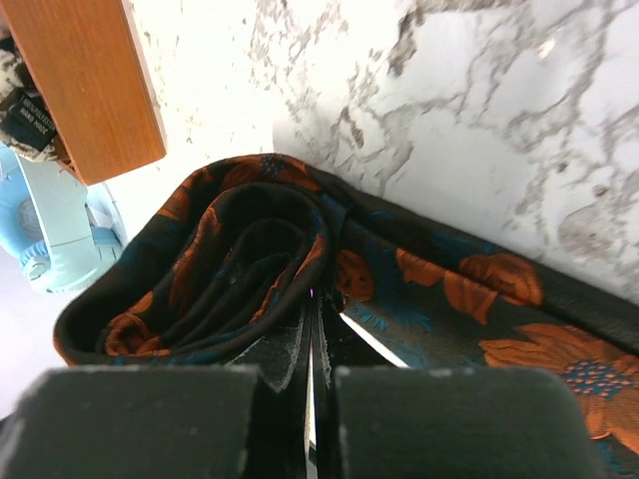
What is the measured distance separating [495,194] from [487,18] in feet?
0.130

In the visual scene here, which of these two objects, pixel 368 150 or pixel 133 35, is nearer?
pixel 368 150

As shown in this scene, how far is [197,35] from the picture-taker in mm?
155

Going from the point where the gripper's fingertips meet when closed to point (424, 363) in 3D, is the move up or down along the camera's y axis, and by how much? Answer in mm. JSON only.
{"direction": "down", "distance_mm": 20}

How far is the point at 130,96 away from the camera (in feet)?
0.671

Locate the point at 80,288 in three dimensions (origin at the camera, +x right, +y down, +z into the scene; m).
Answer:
(-0.270, 0.055, 0.440)

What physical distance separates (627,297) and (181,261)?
11.6 centimetres

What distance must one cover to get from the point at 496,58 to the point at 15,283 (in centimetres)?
66.3

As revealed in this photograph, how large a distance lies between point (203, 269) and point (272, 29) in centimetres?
8.0

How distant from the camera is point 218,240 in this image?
12.9 cm

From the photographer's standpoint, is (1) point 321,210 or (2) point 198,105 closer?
(1) point 321,210

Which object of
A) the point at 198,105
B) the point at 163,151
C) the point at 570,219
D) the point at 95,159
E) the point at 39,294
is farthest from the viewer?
the point at 39,294

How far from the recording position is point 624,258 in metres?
0.084

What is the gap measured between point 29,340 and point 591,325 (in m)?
0.724

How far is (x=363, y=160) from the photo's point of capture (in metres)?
0.124

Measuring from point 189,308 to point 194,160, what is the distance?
0.115 metres

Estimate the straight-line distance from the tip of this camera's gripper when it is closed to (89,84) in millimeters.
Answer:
152

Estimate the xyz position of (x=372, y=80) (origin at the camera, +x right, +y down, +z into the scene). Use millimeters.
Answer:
(15, -44, 108)

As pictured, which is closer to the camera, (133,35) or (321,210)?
(321,210)

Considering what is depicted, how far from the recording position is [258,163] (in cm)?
14.0

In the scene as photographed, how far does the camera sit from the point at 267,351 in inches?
3.36

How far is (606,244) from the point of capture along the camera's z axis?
0.278 feet

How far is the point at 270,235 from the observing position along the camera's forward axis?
0.138m

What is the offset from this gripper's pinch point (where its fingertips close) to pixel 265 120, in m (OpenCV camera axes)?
(-0.018, -0.067, 0.001)

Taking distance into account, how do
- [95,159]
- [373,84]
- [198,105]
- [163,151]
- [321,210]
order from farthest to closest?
[163,151] > [95,159] > [198,105] > [321,210] > [373,84]

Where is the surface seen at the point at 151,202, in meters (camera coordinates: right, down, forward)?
(-0.127, -0.029, 0.298)

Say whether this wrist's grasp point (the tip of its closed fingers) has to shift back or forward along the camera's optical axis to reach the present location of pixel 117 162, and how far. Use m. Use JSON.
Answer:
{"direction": "forward", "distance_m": 0.064}
